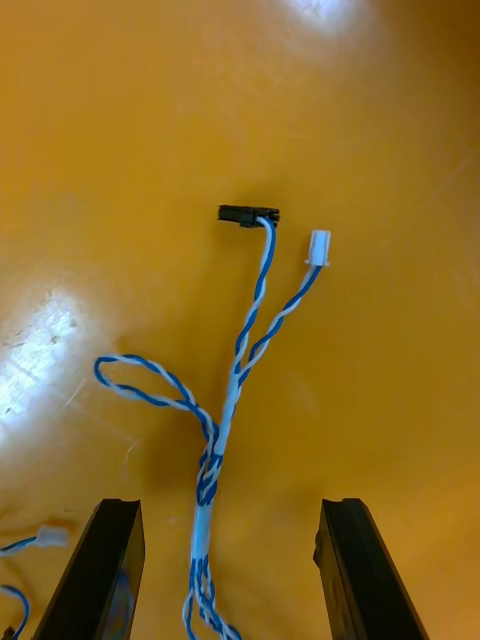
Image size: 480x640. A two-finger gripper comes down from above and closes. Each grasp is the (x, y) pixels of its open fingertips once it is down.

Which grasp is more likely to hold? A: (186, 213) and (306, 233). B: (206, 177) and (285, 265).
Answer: A

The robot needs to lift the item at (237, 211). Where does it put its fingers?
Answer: [[188, 212], [304, 233]]

